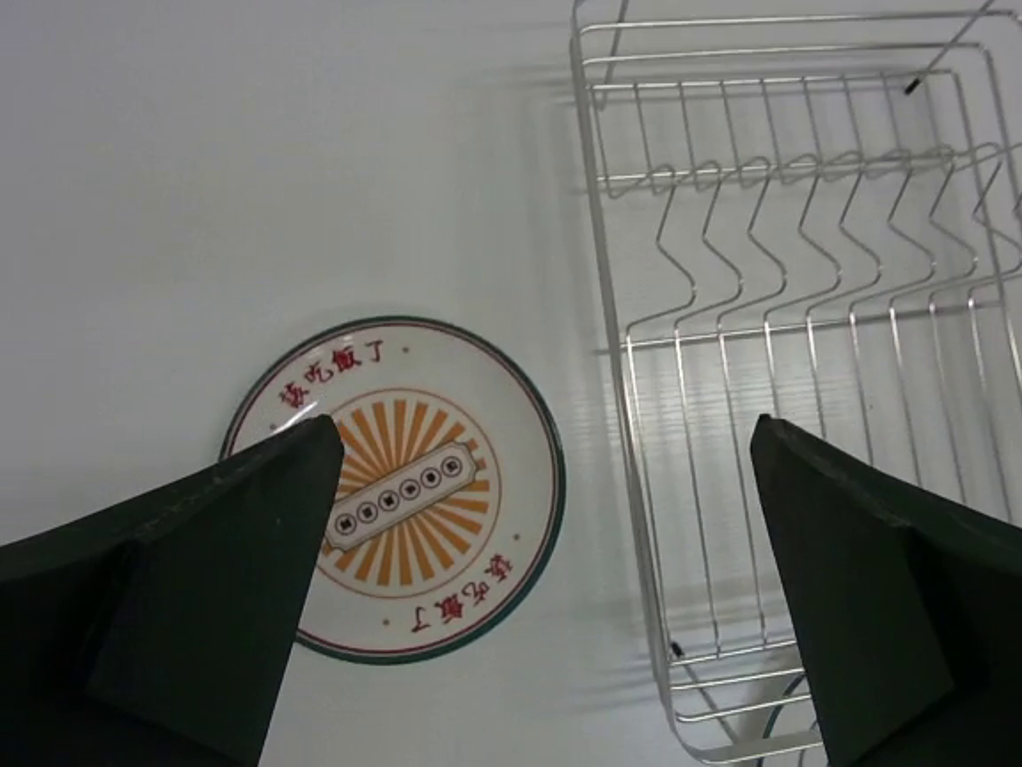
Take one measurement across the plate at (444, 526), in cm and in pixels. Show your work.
Real size: about 19.9 cm
Edges: (341, 326), (471, 639)
Size in pixels = sqrt((471 - 341)^2 + (639 - 326)^2) = 339 px
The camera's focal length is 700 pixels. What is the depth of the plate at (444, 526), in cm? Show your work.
Depth = focal length * real size / size in pixels = 700 * 19.9 / 339 = 41.1 cm
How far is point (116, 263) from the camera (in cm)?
41.9
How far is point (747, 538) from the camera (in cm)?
45.2
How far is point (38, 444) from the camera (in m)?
0.399
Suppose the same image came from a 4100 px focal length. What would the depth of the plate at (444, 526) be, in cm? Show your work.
Depth = focal length * real size / size in pixels = 4100 * 19.9 / 339 = 240.7 cm
